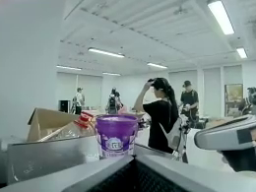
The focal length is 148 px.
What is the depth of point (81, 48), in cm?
431.8
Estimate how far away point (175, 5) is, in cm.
225.5
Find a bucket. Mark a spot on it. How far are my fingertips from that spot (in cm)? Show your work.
Where the fingertips would meet: pixel (144, 152), depth ≈ 11.0 cm
Bucket: pixel (116, 133), depth ≈ 49.5 cm
Ahead = object depth − fingertip depth = 49.5 − 11.0 = 38.5 cm
Right of the fingertips ≈ -6.6 cm
Down from the fingertips ≈ 11.9 cm
Distance = √(ahead² + right² + down²) = √(38.5² + (-6.6)² + 11.9²) = 40.8 cm
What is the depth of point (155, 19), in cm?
286.0
